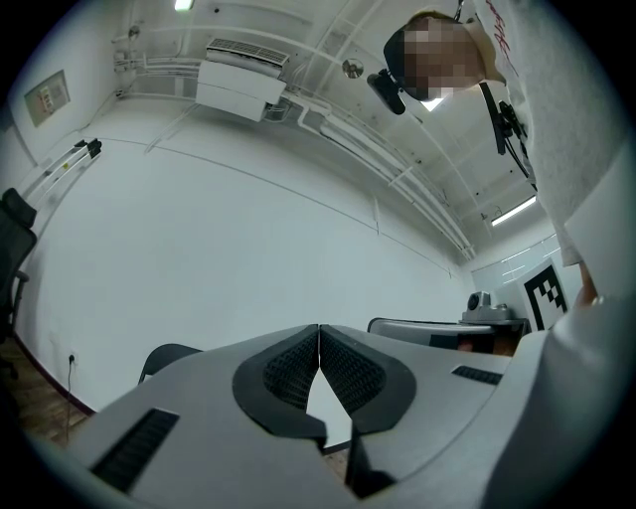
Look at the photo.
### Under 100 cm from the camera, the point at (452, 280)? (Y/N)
N

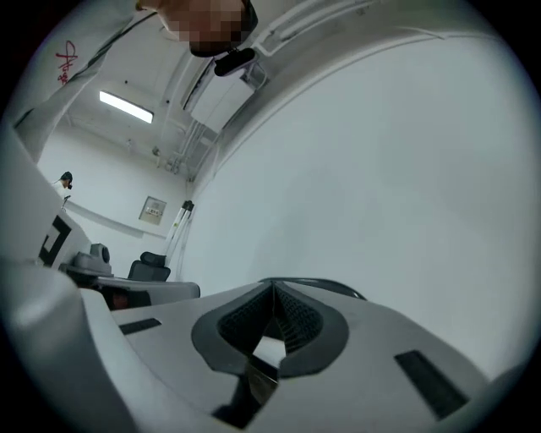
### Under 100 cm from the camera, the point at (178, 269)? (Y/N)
N

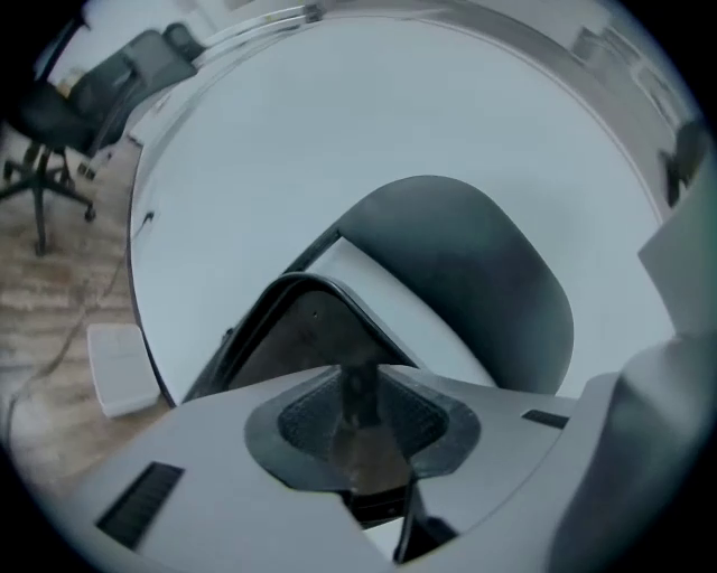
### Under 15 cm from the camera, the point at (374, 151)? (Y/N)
N

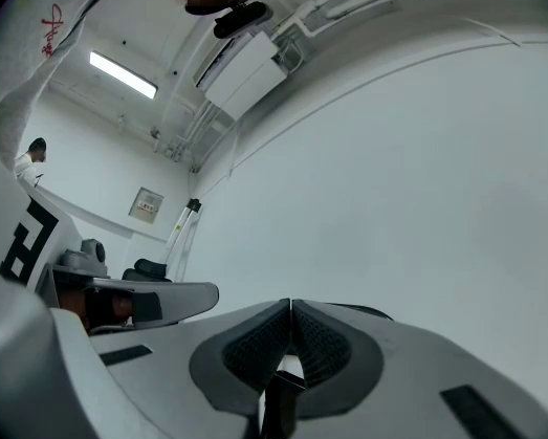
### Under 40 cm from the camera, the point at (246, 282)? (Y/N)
N

